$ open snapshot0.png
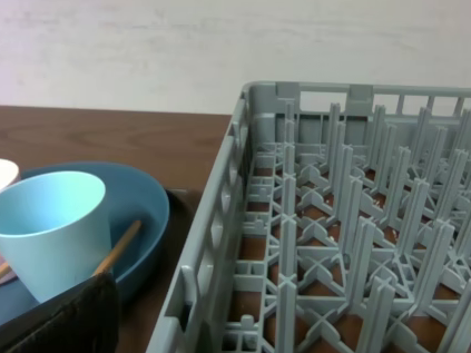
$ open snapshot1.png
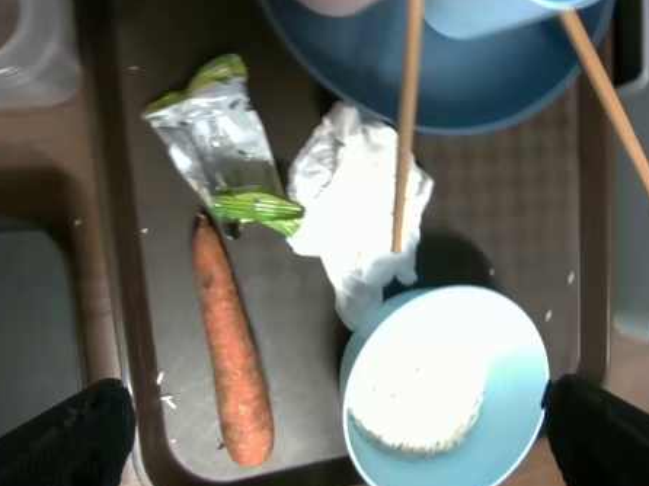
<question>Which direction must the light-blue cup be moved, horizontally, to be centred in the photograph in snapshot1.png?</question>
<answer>left</answer>
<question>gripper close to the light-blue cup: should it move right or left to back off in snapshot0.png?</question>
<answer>right</answer>
